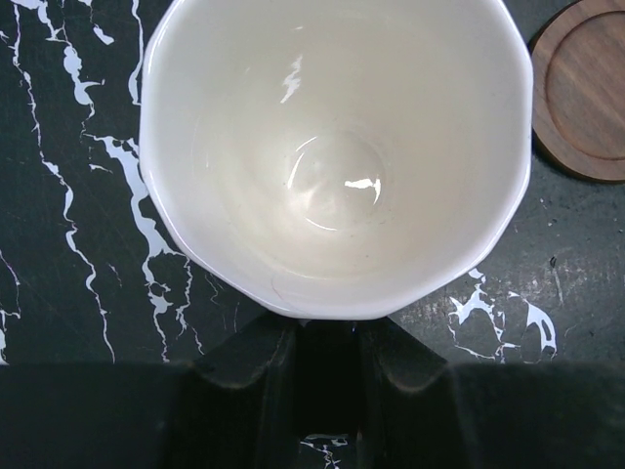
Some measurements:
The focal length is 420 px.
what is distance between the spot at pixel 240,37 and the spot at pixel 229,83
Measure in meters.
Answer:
Around 0.01m.
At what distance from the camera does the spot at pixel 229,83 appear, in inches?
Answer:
Around 4in.
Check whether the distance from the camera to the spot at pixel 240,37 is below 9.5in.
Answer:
Yes.
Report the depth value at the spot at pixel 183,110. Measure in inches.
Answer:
Around 4in.
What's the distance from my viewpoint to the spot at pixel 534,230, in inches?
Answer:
Around 8in.
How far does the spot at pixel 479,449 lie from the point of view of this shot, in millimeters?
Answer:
Around 35mm.
